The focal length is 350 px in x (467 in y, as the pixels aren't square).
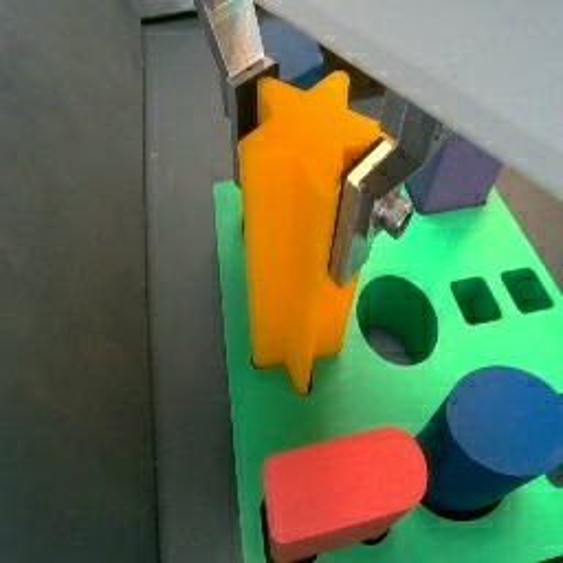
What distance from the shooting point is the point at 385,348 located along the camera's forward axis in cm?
27.3

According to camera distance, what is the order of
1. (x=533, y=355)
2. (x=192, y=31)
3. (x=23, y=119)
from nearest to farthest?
(x=533, y=355) < (x=23, y=119) < (x=192, y=31)

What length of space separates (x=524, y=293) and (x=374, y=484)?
0.199m

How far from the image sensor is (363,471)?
13.9 cm

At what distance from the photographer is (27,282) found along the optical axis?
8.50 inches

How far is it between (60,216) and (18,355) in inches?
3.69

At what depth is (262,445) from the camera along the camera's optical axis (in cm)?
19.4

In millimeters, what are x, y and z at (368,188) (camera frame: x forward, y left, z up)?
(110, -30, 23)

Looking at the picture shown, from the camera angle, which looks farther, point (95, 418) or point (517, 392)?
point (95, 418)

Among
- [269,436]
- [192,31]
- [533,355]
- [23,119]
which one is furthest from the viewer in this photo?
[192,31]

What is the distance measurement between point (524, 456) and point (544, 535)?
0.058m

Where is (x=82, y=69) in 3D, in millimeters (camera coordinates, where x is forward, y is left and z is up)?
(350, 198, 166)

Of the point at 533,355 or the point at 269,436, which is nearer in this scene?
the point at 269,436

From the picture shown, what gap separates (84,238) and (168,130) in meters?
0.177

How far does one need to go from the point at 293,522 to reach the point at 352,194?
0.094m

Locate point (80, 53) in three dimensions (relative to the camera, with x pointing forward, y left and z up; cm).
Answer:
(35.8, 20.4, 18.1)

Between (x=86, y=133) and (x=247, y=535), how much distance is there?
0.293 m

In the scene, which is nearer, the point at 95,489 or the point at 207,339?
the point at 95,489

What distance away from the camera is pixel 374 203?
0.111m

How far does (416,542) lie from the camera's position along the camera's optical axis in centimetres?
17.1

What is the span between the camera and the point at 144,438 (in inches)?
9.33

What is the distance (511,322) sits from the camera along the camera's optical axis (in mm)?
232

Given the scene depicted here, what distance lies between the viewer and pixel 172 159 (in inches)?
14.98
